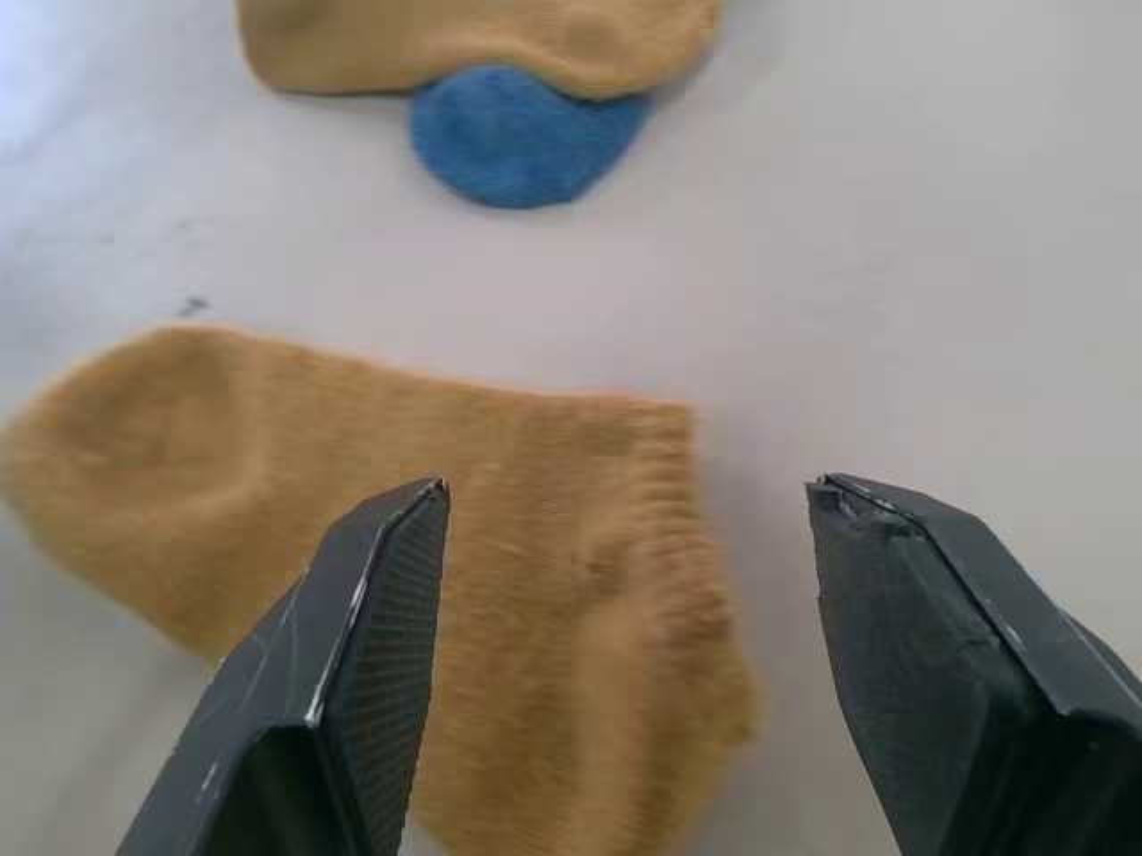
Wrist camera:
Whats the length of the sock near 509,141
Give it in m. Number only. 0.065
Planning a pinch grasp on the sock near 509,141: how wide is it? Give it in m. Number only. 0.038
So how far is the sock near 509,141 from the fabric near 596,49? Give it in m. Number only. 0.041
